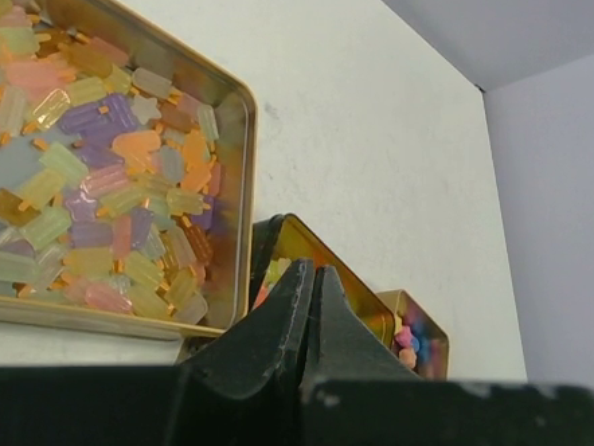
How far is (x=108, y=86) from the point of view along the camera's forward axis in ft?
1.16

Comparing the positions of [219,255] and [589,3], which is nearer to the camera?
[219,255]

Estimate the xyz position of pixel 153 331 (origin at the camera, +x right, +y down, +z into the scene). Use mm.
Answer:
(-85, 64, 321)

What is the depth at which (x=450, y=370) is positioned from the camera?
67.4 cm

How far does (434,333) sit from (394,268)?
87 millimetres

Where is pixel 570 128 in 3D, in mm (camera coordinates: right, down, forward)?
(507, -176, 943)

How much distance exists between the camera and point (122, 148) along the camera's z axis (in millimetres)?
351

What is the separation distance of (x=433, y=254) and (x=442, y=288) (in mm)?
47

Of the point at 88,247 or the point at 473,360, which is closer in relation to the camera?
the point at 88,247

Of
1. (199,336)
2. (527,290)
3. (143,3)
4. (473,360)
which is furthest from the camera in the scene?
(527,290)

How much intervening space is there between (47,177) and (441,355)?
44.5 centimetres

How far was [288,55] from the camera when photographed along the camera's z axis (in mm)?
535

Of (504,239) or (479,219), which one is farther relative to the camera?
(504,239)

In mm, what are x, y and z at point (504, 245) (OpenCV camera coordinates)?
(379, 40, 941)

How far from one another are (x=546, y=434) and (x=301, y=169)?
487mm

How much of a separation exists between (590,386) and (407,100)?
574 millimetres

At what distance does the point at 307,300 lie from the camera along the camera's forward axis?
0.11 m

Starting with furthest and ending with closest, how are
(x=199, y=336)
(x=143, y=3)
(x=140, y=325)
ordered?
1. (x=143, y=3)
2. (x=199, y=336)
3. (x=140, y=325)

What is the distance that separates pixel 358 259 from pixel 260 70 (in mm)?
216

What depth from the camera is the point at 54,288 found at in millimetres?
297

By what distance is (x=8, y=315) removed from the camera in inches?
10.54

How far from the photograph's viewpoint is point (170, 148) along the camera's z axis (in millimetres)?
378

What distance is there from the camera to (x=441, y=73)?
86.7 centimetres
